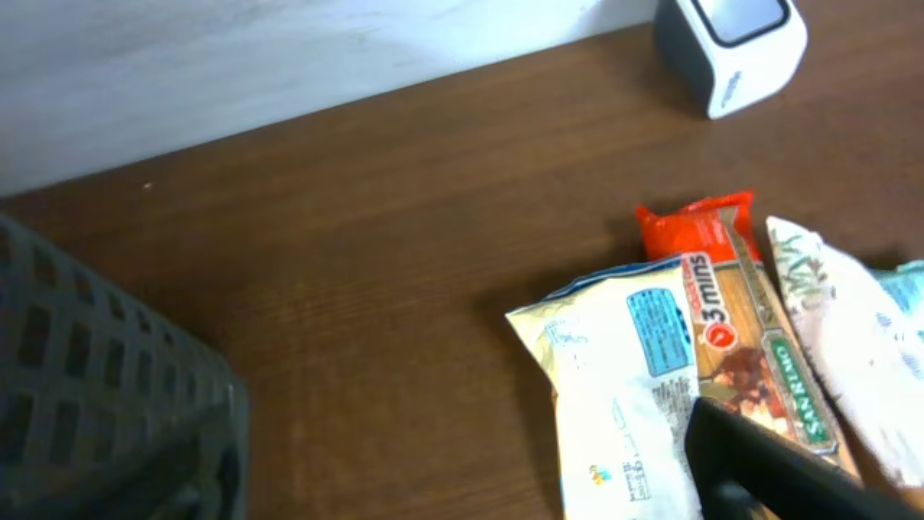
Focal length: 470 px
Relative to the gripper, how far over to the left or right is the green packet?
right: 31.3 centimetres

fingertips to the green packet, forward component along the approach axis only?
~22.0 centimetres

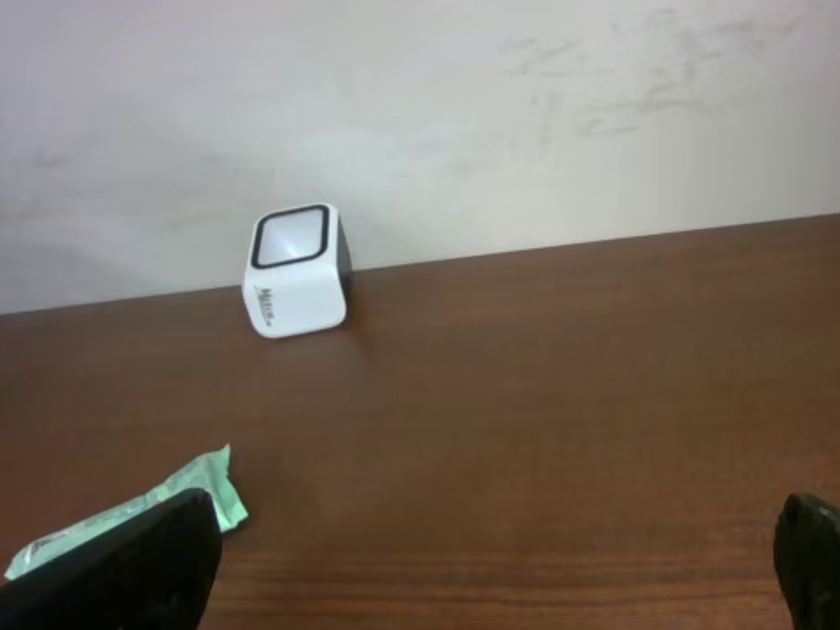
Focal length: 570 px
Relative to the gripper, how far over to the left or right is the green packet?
left: 18.0 centimetres

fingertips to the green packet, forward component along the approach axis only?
~20.4 centimetres

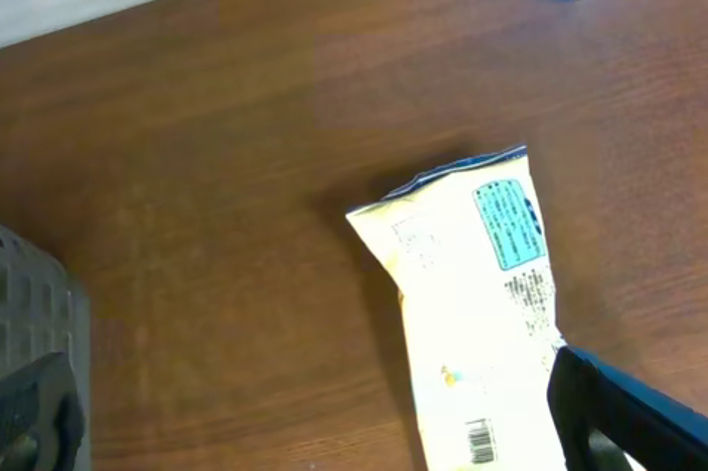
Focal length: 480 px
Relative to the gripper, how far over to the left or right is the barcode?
right: 10.6 centimetres

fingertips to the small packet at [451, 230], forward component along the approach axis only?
~21.5 centimetres

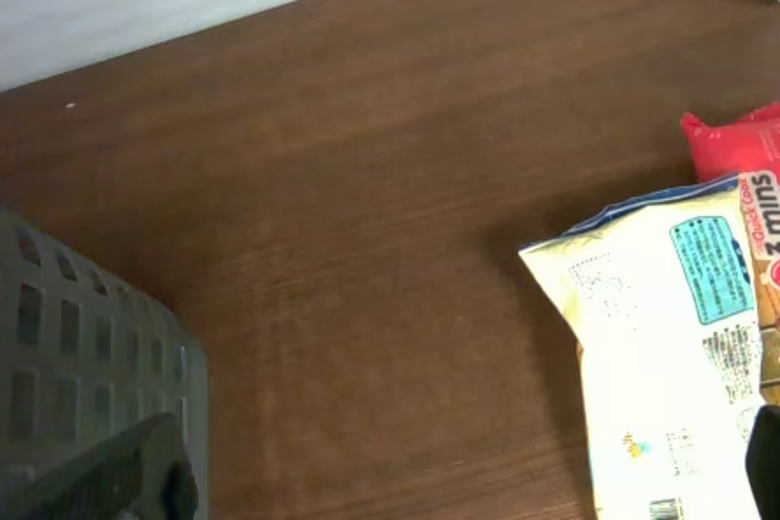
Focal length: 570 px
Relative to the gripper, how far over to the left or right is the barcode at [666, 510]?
right: 10.6 centimetres

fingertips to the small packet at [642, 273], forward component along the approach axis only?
~21.3 centimetres

